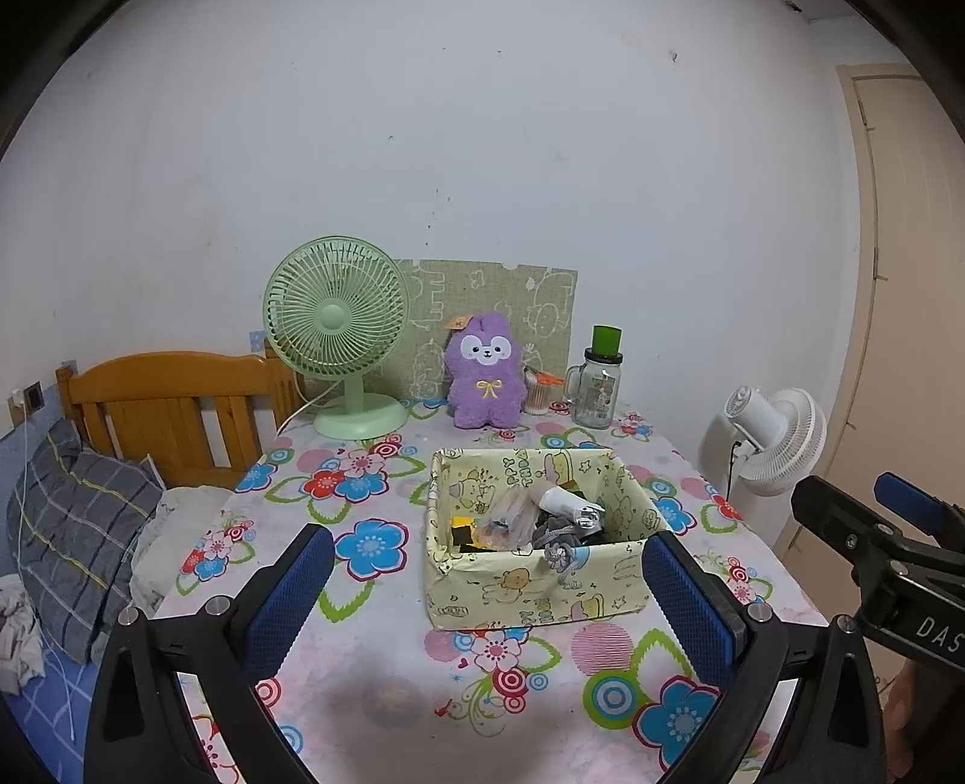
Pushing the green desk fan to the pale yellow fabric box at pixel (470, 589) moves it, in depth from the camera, closer
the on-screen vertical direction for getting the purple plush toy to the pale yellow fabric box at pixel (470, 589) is down
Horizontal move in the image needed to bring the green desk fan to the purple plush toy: right.
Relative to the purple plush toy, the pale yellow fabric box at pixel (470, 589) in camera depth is closer.
